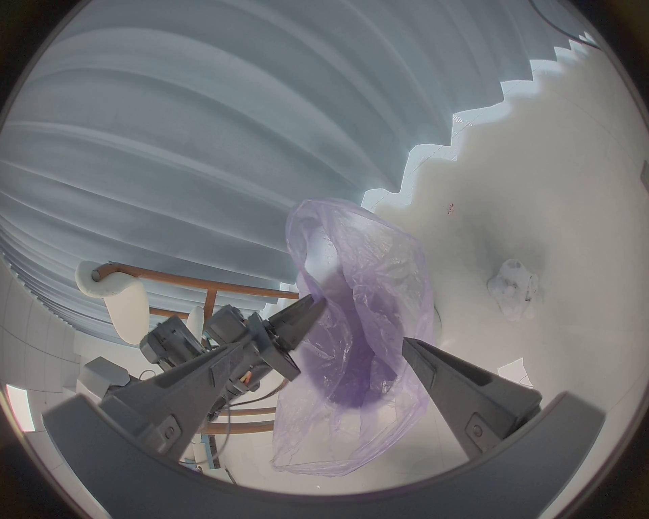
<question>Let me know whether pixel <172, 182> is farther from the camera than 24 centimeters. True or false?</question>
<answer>true</answer>
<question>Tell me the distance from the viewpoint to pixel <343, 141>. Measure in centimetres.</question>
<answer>approximately 35 centimeters</answer>
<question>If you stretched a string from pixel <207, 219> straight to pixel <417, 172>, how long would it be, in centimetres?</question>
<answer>approximately 65 centimeters</answer>
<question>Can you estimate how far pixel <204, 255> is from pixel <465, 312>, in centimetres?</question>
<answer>approximately 80 centimeters</answer>
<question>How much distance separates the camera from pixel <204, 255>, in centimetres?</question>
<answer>approximately 57 centimeters</answer>
